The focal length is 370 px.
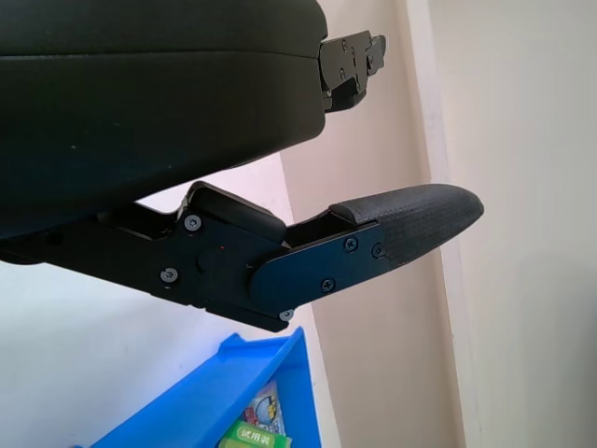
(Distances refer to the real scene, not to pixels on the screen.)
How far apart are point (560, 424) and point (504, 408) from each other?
9.3 centimetres

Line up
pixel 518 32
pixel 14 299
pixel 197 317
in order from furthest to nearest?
1. pixel 518 32
2. pixel 197 317
3. pixel 14 299

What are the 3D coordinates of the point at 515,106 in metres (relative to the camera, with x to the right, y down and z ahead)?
(0.302, -0.158, 0.503)

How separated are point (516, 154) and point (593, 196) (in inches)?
4.82

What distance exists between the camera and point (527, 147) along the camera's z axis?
0.513 metres

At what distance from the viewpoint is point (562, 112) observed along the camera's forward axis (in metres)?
0.493

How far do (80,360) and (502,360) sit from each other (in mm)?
638

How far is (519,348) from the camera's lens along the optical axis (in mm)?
598

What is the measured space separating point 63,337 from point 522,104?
0.577m

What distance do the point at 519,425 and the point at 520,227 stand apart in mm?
366

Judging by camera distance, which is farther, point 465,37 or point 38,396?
point 465,37

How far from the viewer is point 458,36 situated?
49.1 cm

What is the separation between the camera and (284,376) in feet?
1.023

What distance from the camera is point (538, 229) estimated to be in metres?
0.540

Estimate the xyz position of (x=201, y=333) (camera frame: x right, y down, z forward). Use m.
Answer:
(-0.081, 0.096, 0.309)

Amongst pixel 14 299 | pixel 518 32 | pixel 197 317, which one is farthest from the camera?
pixel 518 32

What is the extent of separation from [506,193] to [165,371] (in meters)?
0.508

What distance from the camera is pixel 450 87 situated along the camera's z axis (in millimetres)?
511

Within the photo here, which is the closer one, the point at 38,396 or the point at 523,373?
the point at 38,396

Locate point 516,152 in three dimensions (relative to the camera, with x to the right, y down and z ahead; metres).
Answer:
(0.313, -0.097, 0.518)

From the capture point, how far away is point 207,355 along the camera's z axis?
31.2 cm

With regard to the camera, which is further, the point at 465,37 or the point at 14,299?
the point at 465,37

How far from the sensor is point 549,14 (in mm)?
467
